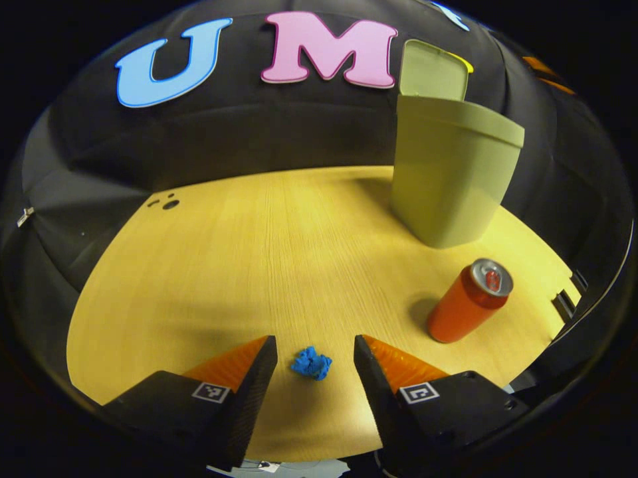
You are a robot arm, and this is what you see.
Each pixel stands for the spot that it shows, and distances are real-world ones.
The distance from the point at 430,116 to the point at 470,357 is 15.2in.
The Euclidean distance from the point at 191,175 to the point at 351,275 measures 22.2in.
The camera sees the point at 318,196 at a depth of 18.8in.
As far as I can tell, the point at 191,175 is 20.9in from the camera.
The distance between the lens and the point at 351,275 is 11.4in.
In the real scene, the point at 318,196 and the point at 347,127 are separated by 10.1in, point to point.
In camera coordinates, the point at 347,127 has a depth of 20.3in.
